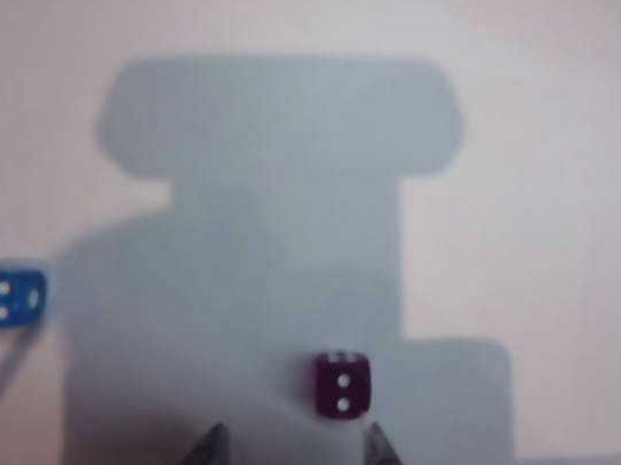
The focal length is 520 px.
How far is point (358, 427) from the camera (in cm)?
12.2
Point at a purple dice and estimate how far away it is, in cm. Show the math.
Position in the image: (341, 371)
Edges: (315, 385), (369, 385)
Apparent size = 369 - 315 = 54 px
True size: about 1.2 cm
Depth = focal length * true size / apparent size = 520 * 1.2 / 54 = 11.6 cm
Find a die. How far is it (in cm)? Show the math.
Position in the image: (8, 296)
Edges: (10, 270), (10, 327)
Apparent size = 327 - 270 = 57 px
True size: about 1.2 cm
Depth = focal length * true size / apparent size = 520 * 1.2 / 57 = 10.9 cm
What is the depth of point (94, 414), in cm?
11.7
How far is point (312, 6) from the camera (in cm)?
12.3
